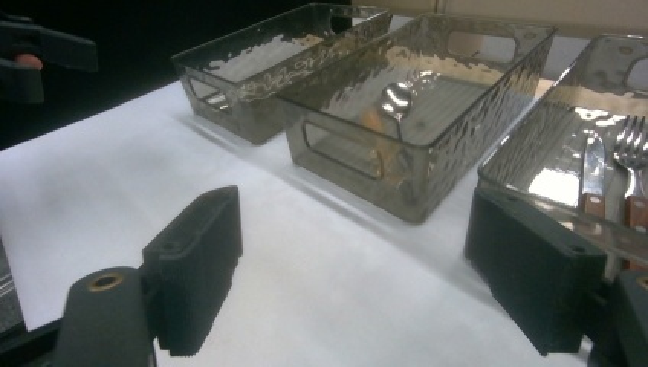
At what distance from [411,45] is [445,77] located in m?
0.064

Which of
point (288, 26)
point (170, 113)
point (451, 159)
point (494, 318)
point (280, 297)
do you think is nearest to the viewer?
point (494, 318)

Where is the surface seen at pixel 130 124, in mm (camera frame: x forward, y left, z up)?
(452, 264, 81)

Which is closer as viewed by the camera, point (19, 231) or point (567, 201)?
point (567, 201)

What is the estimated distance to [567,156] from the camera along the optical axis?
0.982ft

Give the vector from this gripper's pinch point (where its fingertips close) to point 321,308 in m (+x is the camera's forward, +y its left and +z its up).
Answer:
(0.107, 0.010, -0.076)

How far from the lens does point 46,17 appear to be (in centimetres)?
47.6

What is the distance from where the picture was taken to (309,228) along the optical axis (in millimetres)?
273

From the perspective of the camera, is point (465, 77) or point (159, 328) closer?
point (159, 328)

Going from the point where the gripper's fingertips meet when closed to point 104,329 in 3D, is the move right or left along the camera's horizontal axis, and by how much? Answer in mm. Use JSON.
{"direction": "left", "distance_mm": 41}

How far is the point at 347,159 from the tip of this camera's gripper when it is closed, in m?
0.181

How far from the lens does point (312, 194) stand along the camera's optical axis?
0.997 ft

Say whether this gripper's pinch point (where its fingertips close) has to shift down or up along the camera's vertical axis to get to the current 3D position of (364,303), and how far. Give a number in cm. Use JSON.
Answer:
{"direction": "down", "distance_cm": 7.2}

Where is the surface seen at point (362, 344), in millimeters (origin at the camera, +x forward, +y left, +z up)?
(198, -24, -97)

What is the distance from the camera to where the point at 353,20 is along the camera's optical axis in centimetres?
51.7

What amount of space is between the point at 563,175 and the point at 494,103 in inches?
3.44

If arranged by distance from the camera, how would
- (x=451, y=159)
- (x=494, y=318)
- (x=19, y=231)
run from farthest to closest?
(x=19, y=231)
(x=451, y=159)
(x=494, y=318)

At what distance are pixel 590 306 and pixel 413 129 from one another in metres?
0.311

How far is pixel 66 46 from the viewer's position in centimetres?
27.7

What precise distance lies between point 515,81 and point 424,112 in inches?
4.07

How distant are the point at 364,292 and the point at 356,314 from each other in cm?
1.6

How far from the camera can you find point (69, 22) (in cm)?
49.1

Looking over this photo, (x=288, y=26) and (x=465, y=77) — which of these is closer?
(x=465, y=77)

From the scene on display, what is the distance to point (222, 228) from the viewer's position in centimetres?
8.0

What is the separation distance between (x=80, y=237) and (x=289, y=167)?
200mm

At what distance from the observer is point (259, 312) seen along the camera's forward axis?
22.2 cm

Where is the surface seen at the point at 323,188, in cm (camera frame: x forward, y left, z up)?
(30.8, 0.0, -0.5)
